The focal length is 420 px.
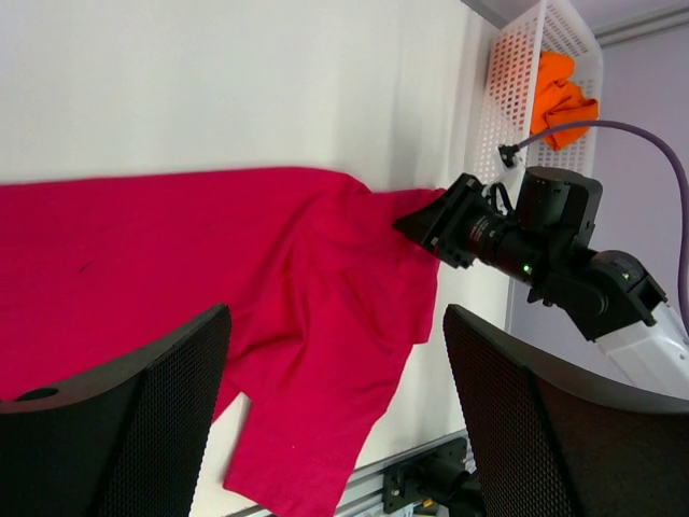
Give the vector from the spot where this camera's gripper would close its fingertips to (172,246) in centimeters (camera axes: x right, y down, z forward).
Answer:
(-15.9, -3.2, 24.7)

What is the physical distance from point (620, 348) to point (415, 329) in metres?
0.275

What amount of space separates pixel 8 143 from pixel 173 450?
13.11 inches

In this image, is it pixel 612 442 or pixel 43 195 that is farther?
pixel 43 195

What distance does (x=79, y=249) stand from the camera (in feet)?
1.139

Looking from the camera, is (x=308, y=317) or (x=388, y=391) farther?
(x=388, y=391)

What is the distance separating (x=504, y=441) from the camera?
0.095 m

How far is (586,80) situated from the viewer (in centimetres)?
77.2

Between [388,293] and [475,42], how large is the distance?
435mm

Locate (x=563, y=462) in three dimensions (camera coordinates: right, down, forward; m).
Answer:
(0.036, 0.034, 0.070)

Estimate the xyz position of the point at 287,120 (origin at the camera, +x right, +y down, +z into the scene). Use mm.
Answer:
(-64, -156, 467)

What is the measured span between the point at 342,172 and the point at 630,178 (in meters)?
0.557

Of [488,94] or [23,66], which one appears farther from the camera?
[488,94]

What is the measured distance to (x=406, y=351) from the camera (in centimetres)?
61.5

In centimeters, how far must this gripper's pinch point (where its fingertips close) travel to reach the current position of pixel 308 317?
35.3

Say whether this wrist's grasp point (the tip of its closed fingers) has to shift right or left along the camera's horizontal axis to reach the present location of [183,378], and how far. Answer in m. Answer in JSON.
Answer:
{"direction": "left", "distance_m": 0.036}

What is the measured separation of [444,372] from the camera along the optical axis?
2.264ft

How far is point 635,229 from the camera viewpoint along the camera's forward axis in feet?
2.412

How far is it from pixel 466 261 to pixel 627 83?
0.528m

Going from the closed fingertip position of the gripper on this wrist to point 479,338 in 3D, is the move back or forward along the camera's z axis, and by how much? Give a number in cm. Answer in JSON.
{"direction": "back", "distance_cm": 3.8}

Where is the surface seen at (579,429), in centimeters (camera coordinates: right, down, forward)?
(3.6, 2.6, 6.5)

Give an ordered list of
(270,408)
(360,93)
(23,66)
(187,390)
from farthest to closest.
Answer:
1. (360,93)
2. (270,408)
3. (23,66)
4. (187,390)

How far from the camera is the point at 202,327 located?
0.385ft

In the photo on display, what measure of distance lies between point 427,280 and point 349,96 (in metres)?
0.270

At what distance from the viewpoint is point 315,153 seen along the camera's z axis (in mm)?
495

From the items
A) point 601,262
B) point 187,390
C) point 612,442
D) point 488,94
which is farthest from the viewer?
point 488,94

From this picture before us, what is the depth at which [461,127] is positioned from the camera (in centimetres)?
66.9
